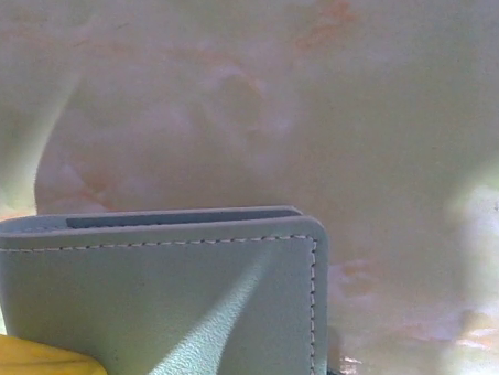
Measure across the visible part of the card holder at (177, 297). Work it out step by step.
Actual span ≈ 7.2 cm
Opposite edges: (6, 325), (325, 312)
Span in the image = √((325 − 6)² + (325 − 312)²) = 319 px
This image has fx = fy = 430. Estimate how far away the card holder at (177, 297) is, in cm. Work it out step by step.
Distance = focal length × actual span ÷ span in the image = 430 × 7.2 ÷ 319 = 9.7 cm
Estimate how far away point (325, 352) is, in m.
0.092
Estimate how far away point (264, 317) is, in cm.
9.0
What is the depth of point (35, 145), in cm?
10.4
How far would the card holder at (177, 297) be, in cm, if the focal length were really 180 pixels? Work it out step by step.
Distance = focal length × actual span ÷ span in the image = 180 × 7.2 ÷ 319 = 4.1 cm
